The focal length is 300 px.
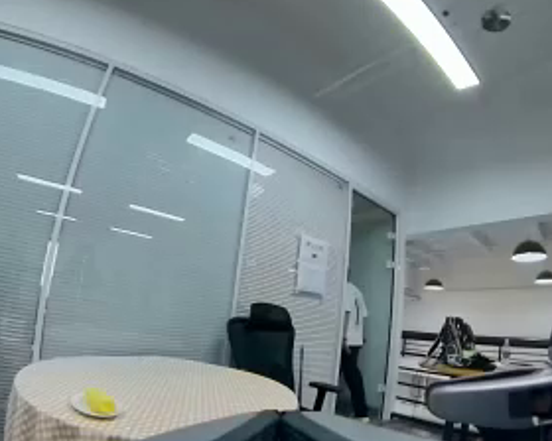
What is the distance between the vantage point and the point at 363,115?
125.11 inches

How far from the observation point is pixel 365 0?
2159 millimetres

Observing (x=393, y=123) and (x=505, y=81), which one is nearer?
(x=505, y=81)

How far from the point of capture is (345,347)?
249.1 centimetres

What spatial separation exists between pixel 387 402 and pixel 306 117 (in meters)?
2.930

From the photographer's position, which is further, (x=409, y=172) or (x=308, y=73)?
(x=409, y=172)

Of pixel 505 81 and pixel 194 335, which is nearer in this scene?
pixel 194 335

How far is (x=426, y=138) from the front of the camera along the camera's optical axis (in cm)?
349.6

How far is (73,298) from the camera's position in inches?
49.94

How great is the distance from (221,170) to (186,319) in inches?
38.78

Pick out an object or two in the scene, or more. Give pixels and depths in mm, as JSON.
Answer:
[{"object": "small pale plate", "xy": [83, 408], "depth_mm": 536}]

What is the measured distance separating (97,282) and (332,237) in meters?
1.816

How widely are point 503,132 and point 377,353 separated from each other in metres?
2.730

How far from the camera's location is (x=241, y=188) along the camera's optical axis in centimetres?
202.7

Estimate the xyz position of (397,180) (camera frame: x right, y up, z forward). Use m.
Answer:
(1.423, 0.499, 3.414)

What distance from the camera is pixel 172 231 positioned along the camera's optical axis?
167.0cm

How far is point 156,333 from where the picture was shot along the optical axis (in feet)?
4.875

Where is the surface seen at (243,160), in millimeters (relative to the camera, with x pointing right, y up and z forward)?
(-224, 423, 2079)
